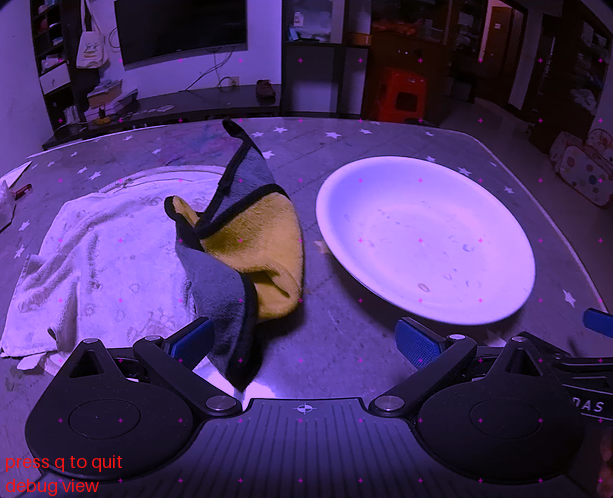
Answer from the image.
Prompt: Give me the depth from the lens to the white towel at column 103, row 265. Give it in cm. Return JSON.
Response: {"estimate_cm": 24.8}

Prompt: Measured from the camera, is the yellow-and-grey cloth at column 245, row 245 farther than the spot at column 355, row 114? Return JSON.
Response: {"estimate": false}

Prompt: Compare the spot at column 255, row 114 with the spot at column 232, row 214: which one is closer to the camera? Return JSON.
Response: {"estimate": "spot at column 232, row 214"}

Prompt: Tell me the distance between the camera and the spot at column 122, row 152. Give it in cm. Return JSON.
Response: {"estimate_cm": 42.2}

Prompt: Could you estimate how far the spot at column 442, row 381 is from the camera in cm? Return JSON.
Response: {"estimate_cm": 6.9}

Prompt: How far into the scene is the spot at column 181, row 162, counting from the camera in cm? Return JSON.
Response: {"estimate_cm": 38.4}

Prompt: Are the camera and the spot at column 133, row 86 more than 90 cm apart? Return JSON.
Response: {"estimate": true}

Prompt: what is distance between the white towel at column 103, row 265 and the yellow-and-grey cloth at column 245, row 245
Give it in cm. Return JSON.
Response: {"estimate_cm": 16.3}

